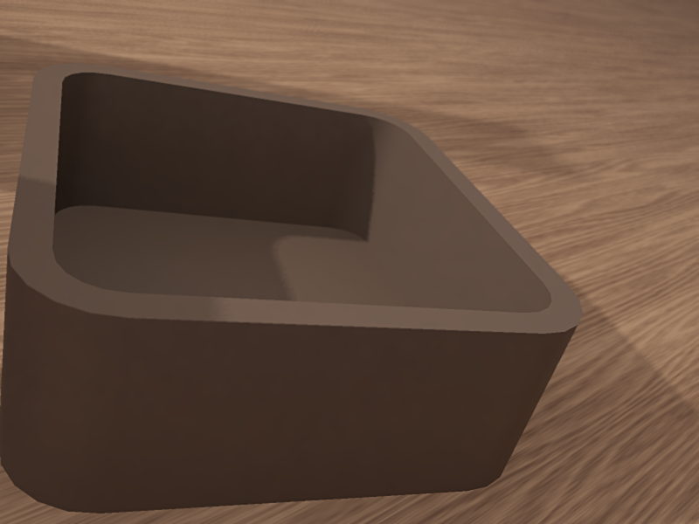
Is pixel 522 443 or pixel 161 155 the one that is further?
pixel 161 155

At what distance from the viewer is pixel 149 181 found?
0.235m

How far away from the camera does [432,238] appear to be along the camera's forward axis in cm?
22.1

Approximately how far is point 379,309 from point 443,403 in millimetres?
27

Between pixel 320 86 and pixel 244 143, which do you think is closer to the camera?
pixel 244 143

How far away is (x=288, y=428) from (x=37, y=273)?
55 mm

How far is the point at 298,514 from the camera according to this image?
153 mm

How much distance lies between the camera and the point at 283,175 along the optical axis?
0.815 feet

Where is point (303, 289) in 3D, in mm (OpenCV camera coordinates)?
(-14, 8, 224)

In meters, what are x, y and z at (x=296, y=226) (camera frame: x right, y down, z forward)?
(-0.019, -0.013, 0.259)

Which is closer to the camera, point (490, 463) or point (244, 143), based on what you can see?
point (490, 463)

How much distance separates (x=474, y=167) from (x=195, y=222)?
181 mm

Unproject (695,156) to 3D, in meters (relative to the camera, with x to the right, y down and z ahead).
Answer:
(0.251, -0.076, 0.527)

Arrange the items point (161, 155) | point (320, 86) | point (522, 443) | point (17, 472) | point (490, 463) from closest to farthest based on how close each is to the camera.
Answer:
point (17, 472) → point (490, 463) → point (522, 443) → point (161, 155) → point (320, 86)

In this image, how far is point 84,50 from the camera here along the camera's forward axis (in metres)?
0.371

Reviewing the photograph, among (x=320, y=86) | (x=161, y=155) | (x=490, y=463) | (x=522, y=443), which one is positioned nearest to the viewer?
(x=490, y=463)

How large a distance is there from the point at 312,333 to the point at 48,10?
36.0cm

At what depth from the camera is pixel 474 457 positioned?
0.166 metres

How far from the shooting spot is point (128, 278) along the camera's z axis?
0.671 feet

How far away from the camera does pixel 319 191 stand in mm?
256

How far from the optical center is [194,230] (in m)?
0.237

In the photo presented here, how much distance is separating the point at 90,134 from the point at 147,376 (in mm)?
119
